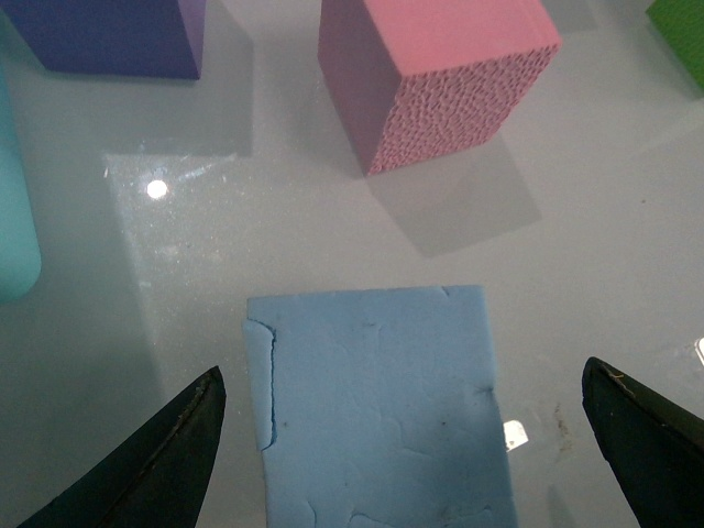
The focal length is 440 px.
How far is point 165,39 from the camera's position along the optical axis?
0.163m

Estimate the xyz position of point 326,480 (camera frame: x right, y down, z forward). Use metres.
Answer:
(-0.005, 0.044, 0.091)

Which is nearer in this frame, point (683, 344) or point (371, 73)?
point (371, 73)

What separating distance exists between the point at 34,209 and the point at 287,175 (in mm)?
95

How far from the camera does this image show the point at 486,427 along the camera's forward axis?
9.9 centimetres

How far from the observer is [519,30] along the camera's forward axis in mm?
136

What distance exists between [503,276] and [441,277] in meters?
0.027

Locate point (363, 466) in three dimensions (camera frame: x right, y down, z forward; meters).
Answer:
(0.002, 0.042, 0.093)

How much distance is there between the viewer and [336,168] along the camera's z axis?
18.6 cm

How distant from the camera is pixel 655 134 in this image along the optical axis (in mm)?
219

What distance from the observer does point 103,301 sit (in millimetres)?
156

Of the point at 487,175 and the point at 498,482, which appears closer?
the point at 498,482

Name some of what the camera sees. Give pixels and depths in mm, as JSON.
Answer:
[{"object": "pink block", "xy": [457, 105], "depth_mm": 152}, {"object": "blue block", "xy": [380, 408], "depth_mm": 97}]

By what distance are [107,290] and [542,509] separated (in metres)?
0.176

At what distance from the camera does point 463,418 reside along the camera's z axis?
0.099m

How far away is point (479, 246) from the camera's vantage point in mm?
186

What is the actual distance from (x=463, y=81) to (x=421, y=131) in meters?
0.027
